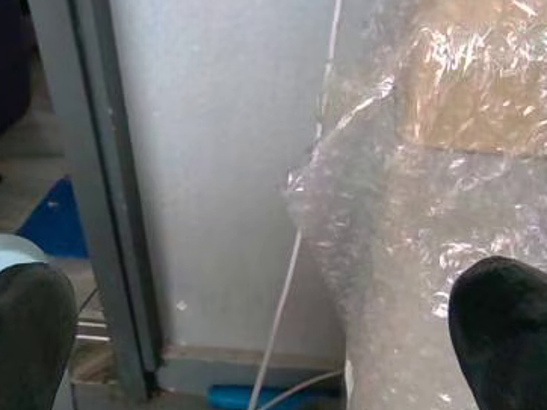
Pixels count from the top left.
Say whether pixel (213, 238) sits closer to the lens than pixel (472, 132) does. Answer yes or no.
no
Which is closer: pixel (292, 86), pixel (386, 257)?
pixel (386, 257)
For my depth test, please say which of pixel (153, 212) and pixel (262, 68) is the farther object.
pixel (153, 212)
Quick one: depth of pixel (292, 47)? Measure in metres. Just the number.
0.752
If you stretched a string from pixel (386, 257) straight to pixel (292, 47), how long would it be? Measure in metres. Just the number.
0.567
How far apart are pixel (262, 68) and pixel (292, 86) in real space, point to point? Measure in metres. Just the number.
0.043
